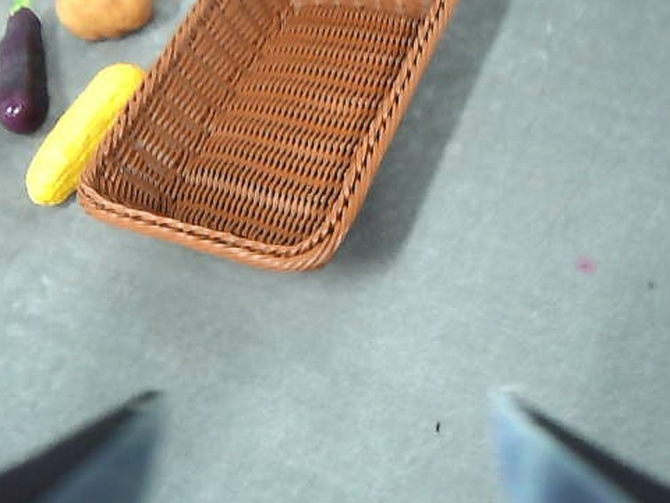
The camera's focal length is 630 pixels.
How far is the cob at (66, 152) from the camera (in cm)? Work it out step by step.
Real span ≈ 12.9 cm
Opposite edges: (35, 204), (122, 63)
Apparent span = √((122 - 35)² + (204 - 63)²) = 166 px
Depth = focal length × real span / apparent span = 630 × 12.9 / 166 = 49.0 cm
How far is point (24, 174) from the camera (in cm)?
51.5
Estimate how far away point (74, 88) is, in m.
0.551
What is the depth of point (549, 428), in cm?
11.1
